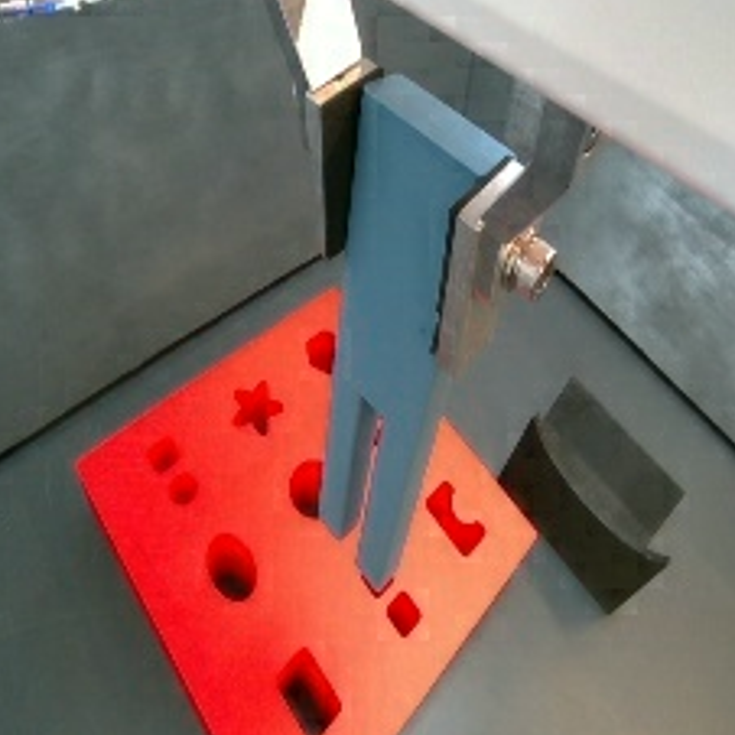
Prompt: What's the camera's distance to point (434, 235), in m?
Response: About 0.12 m

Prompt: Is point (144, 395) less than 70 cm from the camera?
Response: Yep

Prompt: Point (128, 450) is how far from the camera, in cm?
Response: About 33 cm

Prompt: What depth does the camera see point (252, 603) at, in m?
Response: About 0.30 m

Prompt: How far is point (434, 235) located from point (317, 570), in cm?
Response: About 23 cm

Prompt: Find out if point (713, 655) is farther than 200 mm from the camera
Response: Yep

